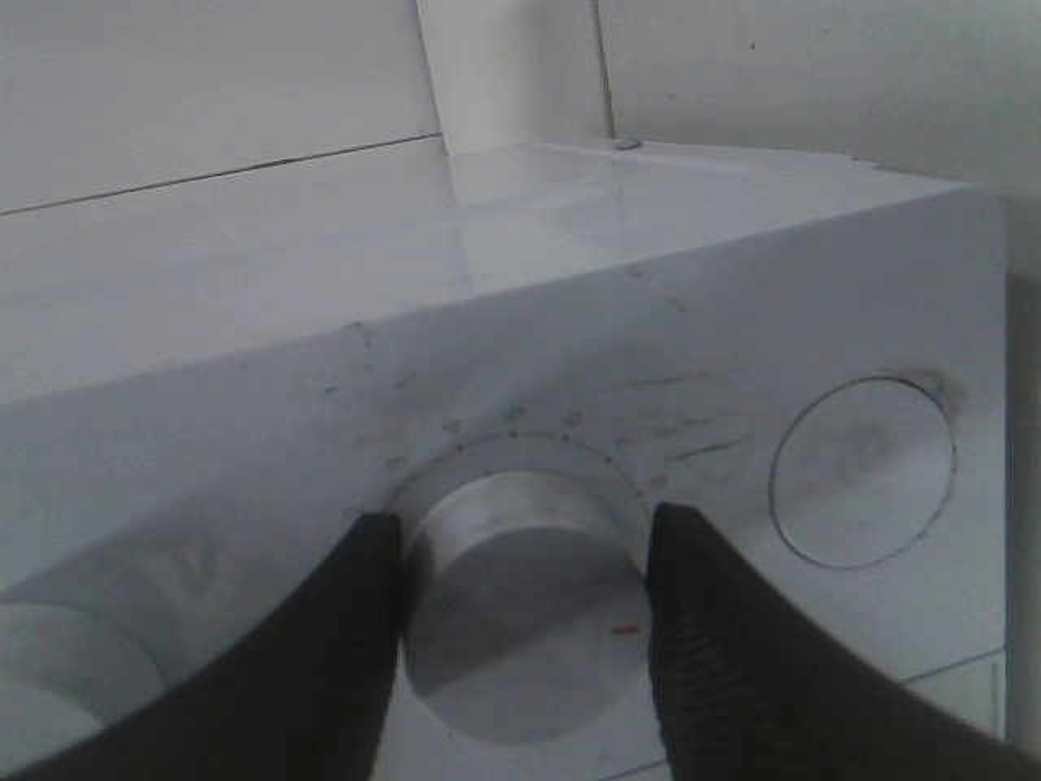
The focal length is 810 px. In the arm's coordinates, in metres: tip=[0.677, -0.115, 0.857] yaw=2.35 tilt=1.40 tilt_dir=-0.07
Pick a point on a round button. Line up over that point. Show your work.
Round button: pixel (862, 472)
Going straight down, the gripper lands at: (522, 570)
Gap right in the image ≈ -0.006 m (as if seen from straight overhead; perspective puts the point's pixel right of the landing spot)
Gap up in the image ≈ -0.012 m (as if seen from straight overhead; perspective puts the point's pixel above the landing spot)
Image right, in the arm's axes = (cos(yaw), sin(yaw)) = (cos(2.35), sin(2.35)) = (-0.703, 0.711)
Image up, in the arm's axes = (-sin(yaw), cos(yaw)) = (-0.711, -0.703)
Move = gap right * image right + gap up * image up = -0.006 * (-0.703, 0.711) + (-0.012) * (-0.711, -0.703) = (0.013, 0.004) m
Target = tip + move = (0.677, -0.115) + (0.013, 0.004) = (0.690, -0.111) m
Length of the move = sqrt(0.013^2 + 0.004^2) = 0.014 m
Lined up before moving (within 0.02 m)? 0.014 < 0.02, so yes
